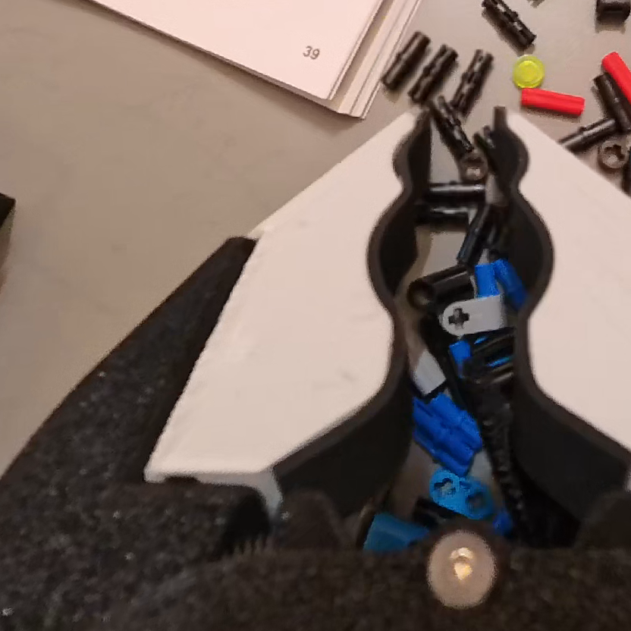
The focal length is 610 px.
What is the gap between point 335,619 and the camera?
0.056 meters

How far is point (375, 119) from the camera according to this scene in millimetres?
150

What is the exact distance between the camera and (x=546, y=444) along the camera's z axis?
0.072 metres

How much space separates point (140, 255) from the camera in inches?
6.66

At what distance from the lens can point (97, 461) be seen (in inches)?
3.01
